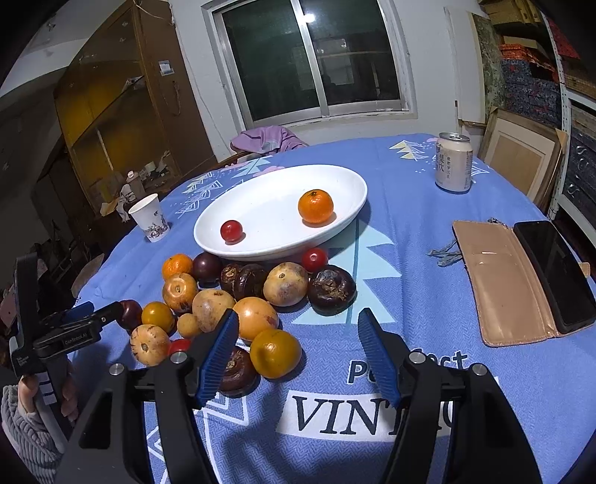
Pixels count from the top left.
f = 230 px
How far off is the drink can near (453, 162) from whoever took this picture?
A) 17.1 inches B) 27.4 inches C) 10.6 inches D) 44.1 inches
C
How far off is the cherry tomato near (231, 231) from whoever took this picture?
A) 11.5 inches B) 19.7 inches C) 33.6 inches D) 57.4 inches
A
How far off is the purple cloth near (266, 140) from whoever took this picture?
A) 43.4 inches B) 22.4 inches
A
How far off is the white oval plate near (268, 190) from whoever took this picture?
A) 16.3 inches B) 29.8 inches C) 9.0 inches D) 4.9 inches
A
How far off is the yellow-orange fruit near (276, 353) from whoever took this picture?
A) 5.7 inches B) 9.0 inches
A
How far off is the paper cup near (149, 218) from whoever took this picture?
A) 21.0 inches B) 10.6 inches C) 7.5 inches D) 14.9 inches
D
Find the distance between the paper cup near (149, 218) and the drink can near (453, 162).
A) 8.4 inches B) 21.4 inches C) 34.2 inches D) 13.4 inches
B
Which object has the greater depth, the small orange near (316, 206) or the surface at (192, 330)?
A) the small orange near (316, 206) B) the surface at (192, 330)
A
